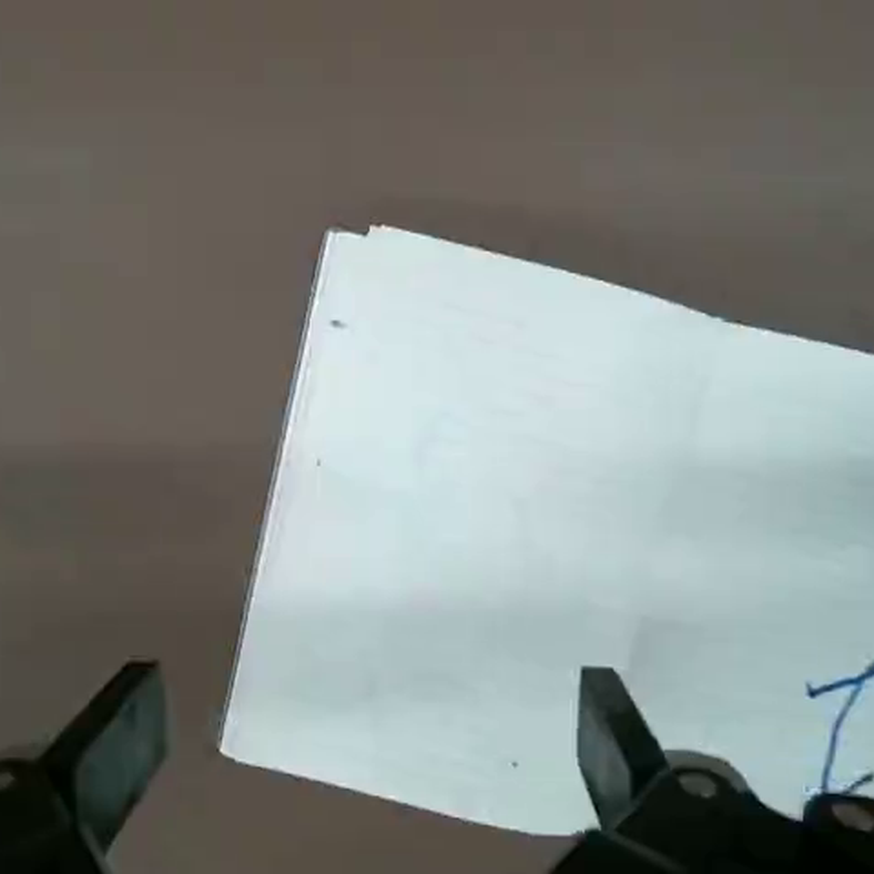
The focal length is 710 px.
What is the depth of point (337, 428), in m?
0.270
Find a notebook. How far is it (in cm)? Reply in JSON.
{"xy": [548, 472], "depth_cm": 27.1}
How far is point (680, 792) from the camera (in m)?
0.094
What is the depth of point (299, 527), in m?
0.273
